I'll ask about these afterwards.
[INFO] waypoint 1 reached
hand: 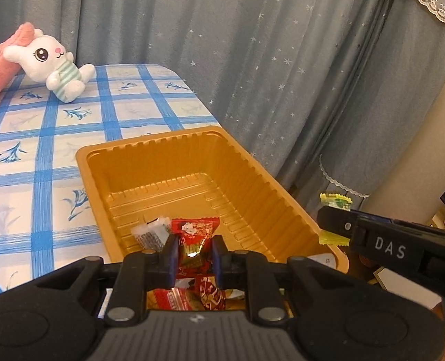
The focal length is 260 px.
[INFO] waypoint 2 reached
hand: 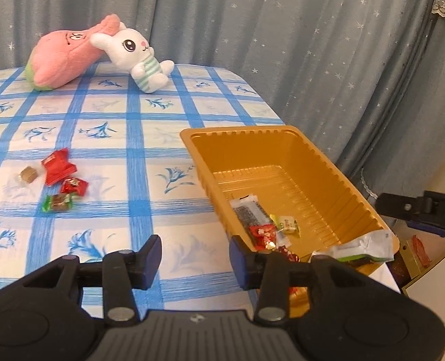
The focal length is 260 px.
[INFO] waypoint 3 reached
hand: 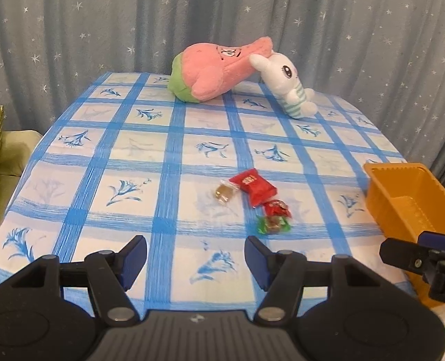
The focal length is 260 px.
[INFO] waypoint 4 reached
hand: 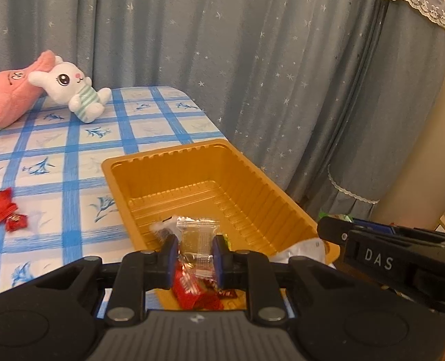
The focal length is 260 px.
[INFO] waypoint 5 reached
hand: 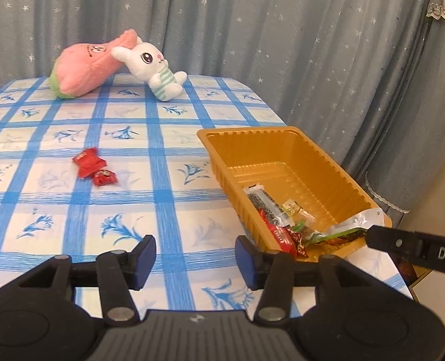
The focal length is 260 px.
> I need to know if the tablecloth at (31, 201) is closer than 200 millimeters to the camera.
nope
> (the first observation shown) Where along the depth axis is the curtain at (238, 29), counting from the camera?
approx. 758 millimeters
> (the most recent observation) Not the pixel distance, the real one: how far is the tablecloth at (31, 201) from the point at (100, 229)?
approx. 119 millimeters
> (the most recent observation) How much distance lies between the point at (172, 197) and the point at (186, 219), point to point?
approx. 45 millimeters
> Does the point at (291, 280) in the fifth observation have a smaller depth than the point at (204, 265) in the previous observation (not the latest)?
yep
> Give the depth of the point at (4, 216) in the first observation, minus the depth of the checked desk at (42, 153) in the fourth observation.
-167 millimeters
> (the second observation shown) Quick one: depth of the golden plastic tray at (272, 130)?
approx. 401 millimeters
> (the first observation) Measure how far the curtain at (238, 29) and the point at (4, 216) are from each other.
approx. 830 millimeters
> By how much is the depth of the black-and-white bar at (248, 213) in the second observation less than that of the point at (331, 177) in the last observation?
94 millimeters
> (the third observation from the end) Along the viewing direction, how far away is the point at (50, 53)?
approx. 607 millimeters
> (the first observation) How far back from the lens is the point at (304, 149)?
approx. 1350 millimeters
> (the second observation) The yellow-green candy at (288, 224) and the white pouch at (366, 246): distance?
approx. 108 millimeters
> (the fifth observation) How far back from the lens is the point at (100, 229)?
approx. 290 millimeters
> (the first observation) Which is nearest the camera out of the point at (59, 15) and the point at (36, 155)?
the point at (36, 155)
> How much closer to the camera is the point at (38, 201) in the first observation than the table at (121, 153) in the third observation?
122 millimeters
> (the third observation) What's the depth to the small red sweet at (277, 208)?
approx. 333 millimeters
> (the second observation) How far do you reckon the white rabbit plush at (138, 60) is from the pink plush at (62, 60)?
approx. 159 millimeters
